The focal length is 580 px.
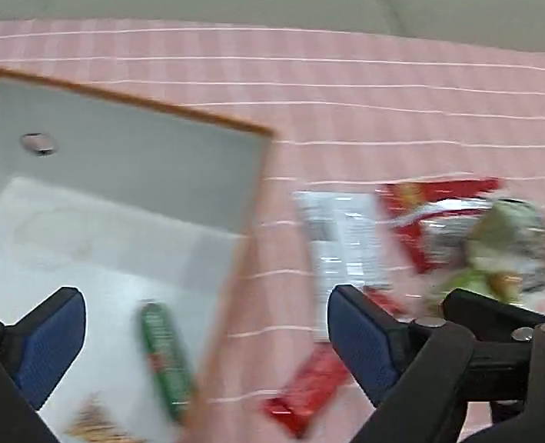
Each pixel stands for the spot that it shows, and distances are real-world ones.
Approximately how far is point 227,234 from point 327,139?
5.90 inches

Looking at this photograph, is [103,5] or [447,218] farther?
[103,5]

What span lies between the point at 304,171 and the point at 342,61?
18.1cm

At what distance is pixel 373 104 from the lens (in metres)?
0.564

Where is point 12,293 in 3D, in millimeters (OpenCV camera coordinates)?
(-182, 54, 376)

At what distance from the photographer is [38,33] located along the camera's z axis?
1.877 feet

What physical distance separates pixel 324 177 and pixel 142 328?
21.3 cm

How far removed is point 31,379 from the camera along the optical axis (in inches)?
4.01

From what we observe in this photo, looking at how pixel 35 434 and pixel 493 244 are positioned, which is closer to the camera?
pixel 35 434

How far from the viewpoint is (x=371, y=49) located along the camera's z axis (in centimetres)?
62.8

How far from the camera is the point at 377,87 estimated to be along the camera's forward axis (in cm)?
58.6

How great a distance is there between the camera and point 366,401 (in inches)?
14.62

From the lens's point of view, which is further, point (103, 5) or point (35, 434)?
point (103, 5)

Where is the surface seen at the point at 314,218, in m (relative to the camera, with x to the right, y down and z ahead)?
(0.033, -0.002, 0.453)

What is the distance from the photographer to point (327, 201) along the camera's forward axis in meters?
0.464

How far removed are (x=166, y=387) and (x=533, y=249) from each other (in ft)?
0.896

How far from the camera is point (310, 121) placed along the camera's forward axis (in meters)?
0.536
